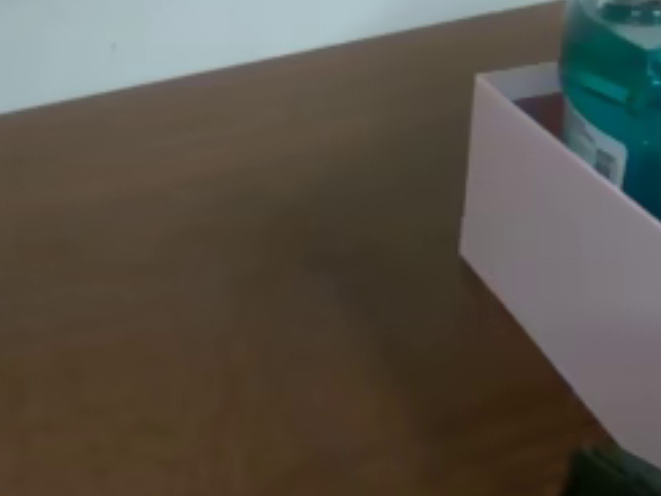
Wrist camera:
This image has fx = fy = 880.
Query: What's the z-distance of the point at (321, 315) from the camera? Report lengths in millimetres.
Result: approx. 402 mm
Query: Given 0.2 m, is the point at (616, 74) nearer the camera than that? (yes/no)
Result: no
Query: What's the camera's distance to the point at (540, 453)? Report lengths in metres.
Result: approx. 0.339 m
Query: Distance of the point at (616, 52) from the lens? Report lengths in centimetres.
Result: approx. 32.1 cm
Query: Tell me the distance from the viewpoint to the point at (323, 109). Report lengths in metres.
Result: approx. 0.583 m
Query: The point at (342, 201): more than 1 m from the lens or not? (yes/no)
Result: no
